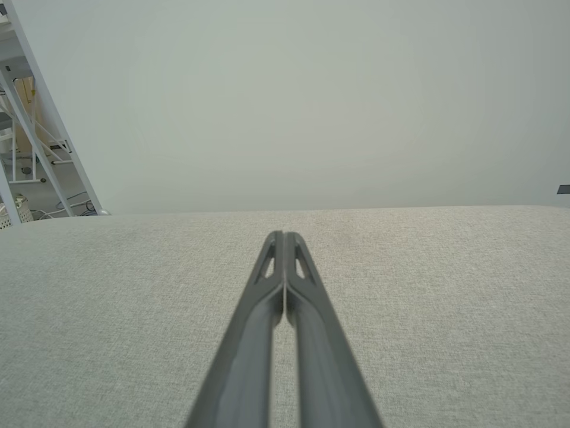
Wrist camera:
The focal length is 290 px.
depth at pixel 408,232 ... 374 mm
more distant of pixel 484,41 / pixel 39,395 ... pixel 484,41
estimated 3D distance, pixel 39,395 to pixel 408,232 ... 408 mm
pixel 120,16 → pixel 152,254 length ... 512 mm
